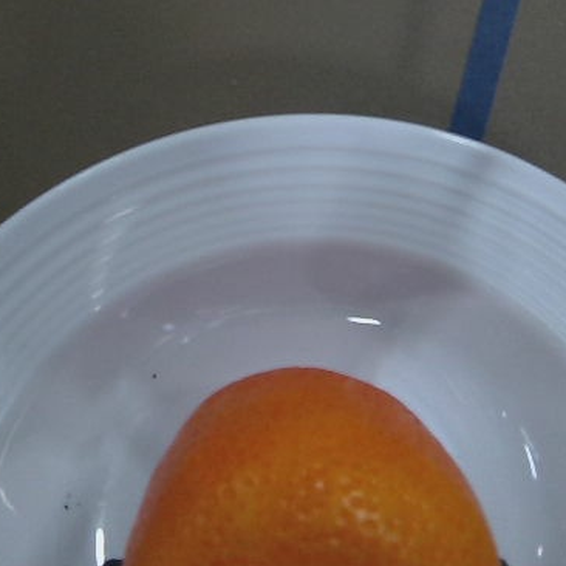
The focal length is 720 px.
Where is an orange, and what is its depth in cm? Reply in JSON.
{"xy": [302, 467], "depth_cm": 13.0}
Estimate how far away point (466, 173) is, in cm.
16.2
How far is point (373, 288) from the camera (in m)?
0.18
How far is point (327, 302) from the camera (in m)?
0.18
